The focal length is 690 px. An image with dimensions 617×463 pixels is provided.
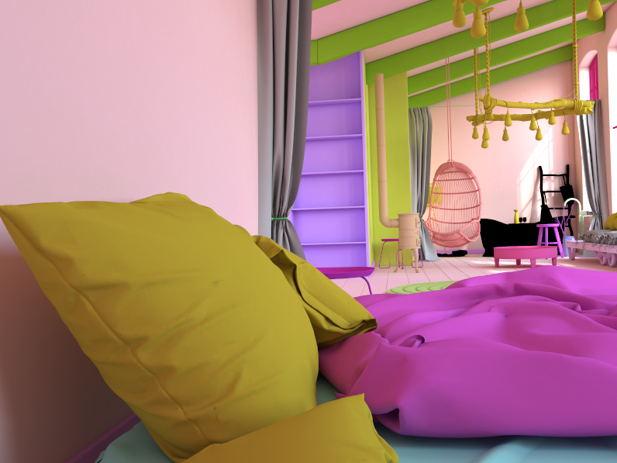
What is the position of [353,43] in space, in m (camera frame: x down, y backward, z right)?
(-2.25, -8.23, 0.54)

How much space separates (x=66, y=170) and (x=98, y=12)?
0.55 meters

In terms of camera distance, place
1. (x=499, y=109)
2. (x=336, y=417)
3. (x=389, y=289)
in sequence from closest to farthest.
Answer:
(x=336, y=417), (x=389, y=289), (x=499, y=109)

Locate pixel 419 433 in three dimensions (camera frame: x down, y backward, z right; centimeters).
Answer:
(42, -145, 23)

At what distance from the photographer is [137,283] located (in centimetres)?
134

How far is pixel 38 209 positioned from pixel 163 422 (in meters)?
0.49

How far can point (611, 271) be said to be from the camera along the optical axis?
8836mm

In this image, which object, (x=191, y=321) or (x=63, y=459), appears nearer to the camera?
(x=191, y=321)

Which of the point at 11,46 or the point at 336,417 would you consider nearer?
the point at 336,417

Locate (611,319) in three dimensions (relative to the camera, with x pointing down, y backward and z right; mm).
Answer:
(253, -2015, 874)

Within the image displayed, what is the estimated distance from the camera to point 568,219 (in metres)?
12.9

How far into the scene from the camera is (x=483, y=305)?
92.3 inches

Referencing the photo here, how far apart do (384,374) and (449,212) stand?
42.9ft

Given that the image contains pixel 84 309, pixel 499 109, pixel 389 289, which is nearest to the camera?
pixel 84 309

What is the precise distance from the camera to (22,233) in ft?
4.24

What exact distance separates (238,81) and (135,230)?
2.70m

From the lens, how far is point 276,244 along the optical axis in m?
2.05

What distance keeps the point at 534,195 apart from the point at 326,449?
13756mm

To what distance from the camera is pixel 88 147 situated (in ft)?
6.41

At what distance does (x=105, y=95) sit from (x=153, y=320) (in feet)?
3.27

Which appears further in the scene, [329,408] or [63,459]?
[63,459]

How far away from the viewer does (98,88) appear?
2.04 m

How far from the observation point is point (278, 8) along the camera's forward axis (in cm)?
453
